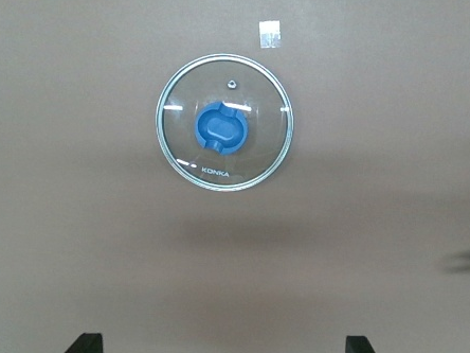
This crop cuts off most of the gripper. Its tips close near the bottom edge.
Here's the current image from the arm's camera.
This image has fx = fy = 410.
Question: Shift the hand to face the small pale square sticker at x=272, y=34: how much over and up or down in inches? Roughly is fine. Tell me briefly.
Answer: 1 in right and 8 in up, roughly.

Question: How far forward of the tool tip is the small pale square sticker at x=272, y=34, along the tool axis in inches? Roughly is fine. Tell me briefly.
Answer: It's 14 in.

